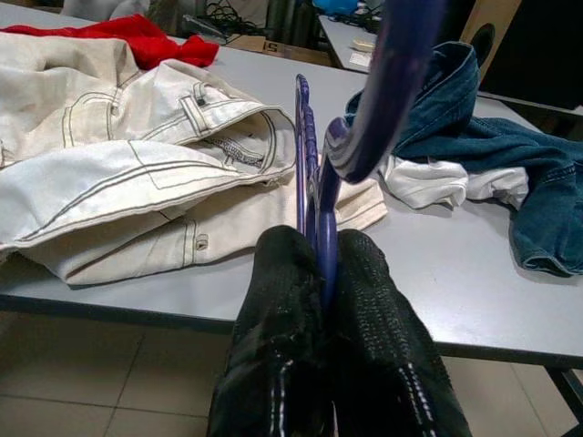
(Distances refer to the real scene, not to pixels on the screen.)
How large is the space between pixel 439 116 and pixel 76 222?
380 mm

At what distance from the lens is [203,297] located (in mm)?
247

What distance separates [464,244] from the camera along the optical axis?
36.1 centimetres

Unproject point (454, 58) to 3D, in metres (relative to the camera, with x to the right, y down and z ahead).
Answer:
(0.193, -0.179, 0.432)

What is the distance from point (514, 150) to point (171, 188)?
0.387m

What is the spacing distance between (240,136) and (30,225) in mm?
187

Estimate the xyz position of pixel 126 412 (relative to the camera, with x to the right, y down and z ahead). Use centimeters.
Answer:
(-38.1, 47.0, 83.4)

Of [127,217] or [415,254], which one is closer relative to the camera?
[127,217]

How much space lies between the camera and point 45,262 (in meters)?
0.223

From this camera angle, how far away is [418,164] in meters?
0.404

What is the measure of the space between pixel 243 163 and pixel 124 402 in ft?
2.582

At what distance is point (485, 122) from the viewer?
0.533 meters

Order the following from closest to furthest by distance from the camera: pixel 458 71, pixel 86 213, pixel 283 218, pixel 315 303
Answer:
pixel 315 303
pixel 86 213
pixel 283 218
pixel 458 71

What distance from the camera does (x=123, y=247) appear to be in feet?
0.804

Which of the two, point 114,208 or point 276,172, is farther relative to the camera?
point 276,172

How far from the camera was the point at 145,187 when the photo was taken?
239 millimetres

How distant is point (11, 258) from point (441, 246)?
13.68 inches

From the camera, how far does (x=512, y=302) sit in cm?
30.6

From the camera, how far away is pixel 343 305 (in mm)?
66

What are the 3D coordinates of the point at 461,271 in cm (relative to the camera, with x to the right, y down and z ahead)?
(15.3, 5.6, 32.6)

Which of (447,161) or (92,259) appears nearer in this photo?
(92,259)

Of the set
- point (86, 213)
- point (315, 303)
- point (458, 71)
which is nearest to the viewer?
point (315, 303)

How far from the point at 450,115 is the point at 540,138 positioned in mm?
177
